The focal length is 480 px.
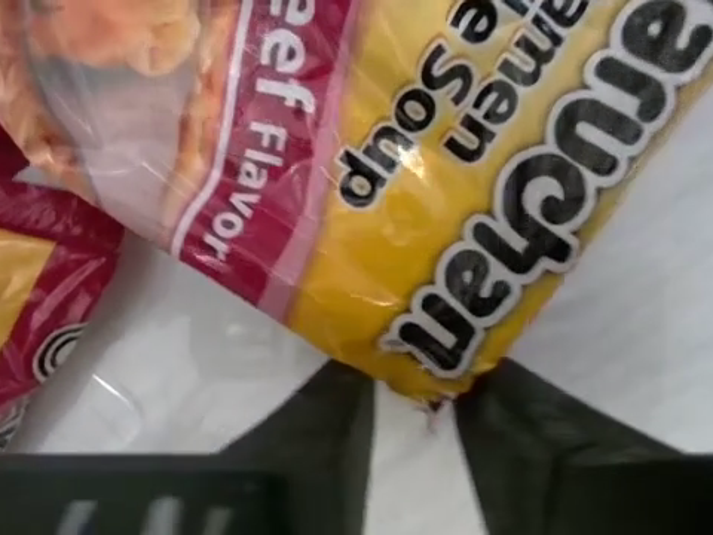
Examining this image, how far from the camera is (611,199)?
6.5 cm

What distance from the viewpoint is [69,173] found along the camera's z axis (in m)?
0.078

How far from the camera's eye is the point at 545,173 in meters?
0.066

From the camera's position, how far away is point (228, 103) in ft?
0.233

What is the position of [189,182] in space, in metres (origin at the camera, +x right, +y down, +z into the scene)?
(-0.026, -0.013, 0.075)

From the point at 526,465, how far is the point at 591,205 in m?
0.037

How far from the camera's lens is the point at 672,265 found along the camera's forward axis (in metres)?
0.097

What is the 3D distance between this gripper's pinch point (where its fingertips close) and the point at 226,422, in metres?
0.046

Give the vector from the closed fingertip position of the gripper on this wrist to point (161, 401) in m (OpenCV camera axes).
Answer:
(-0.059, 0.012, 0.005)

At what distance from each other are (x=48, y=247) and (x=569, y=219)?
84mm

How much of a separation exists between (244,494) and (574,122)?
6.0 centimetres

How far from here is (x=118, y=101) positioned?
0.076 metres

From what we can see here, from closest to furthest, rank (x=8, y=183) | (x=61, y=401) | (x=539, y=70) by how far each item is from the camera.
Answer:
(x=539, y=70) < (x=8, y=183) < (x=61, y=401)

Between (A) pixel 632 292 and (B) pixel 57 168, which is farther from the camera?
(A) pixel 632 292

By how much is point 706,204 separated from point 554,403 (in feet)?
0.192

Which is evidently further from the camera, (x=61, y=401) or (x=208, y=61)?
(x=61, y=401)

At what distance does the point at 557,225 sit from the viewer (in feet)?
0.219

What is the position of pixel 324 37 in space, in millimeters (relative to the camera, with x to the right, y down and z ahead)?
(-4, -32, 67)

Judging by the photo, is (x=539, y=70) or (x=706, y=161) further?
(x=706, y=161)

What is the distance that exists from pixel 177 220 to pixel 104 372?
5.9 centimetres

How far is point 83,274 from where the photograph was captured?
3.50 inches

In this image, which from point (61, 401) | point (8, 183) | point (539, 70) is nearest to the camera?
point (539, 70)

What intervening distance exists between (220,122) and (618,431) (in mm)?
70

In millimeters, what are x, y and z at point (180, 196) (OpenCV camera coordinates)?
(-27, -11, 75)

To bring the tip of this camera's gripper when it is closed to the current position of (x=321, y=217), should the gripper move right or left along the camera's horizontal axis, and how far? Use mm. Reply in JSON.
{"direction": "left", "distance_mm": 18}

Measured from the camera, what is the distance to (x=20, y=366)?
8.8 cm

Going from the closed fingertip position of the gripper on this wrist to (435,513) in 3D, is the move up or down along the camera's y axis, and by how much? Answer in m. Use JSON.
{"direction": "down", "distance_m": 0.039}
